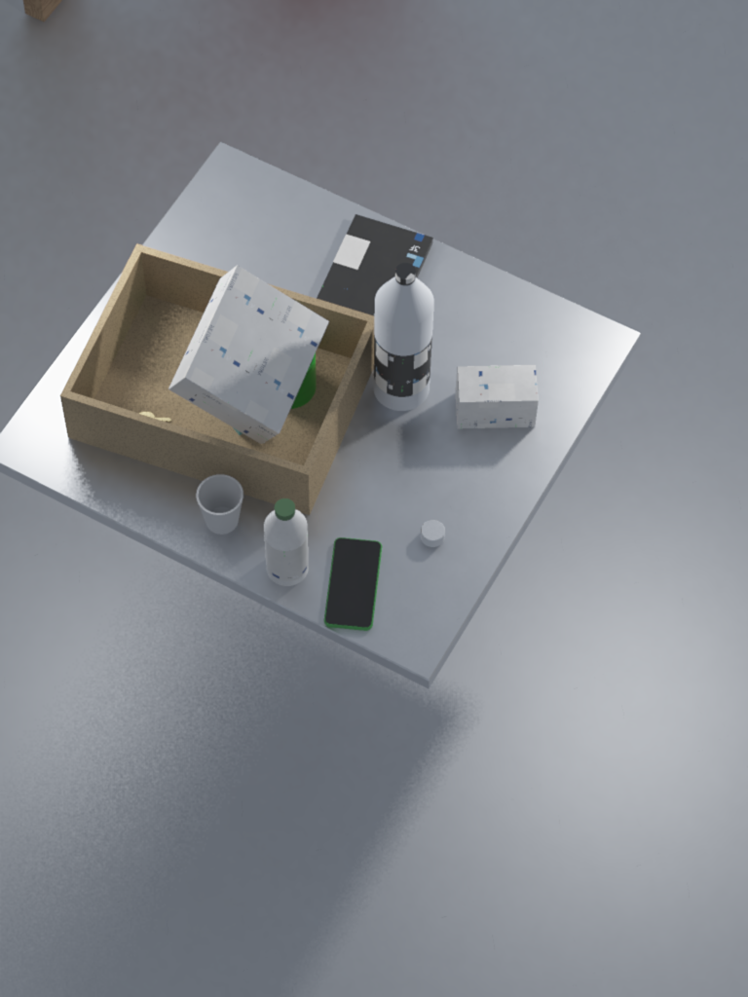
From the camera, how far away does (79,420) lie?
3.692 metres

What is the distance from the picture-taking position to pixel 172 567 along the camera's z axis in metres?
4.496

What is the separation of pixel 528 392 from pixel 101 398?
26.14 inches

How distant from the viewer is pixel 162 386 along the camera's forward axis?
3.799 m

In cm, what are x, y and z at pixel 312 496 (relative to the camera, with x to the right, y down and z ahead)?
(-9.3, -0.4, 366.0)

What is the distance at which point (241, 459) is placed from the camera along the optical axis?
361.6 centimetres

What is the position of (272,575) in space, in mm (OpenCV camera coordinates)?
(-151, 115, 3616)

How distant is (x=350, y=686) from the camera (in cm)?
437.6

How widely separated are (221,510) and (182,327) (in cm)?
34.3

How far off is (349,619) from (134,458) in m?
0.433

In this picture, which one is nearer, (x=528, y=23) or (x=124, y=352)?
(x=124, y=352)

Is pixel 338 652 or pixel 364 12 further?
pixel 364 12

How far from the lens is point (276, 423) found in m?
3.602

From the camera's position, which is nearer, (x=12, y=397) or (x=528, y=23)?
(x=12, y=397)

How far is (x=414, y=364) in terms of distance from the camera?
367.7 cm

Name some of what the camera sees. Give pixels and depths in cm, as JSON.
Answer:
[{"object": "bottle", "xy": [286, 544], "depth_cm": 351.7}, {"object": "cylinder", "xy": [432, 533], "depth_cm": 365.1}]

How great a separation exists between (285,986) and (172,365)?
108.0cm

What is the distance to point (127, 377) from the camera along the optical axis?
380.7 cm
